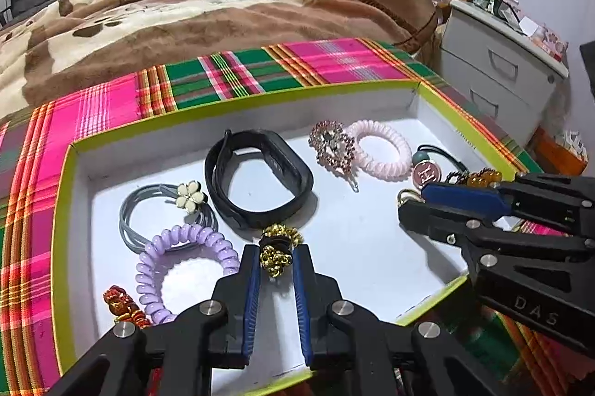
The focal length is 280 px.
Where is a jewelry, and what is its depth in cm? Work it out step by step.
Position in the image: (280, 240)
Edge pixels: (264, 269), (288, 226)
Size in the image = √((288 − 264)² + (269 − 226)²) = 49 px
Actual size ≈ 2.4 cm
Depth = focal length × actual size ÷ size in the image = 280 × 2.4 ÷ 49 = 13.7 cm
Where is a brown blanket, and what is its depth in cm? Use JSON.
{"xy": [157, 8], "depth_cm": 58.0}
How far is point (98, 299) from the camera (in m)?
0.113
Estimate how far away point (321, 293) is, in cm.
8.5
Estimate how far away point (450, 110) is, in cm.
20.1
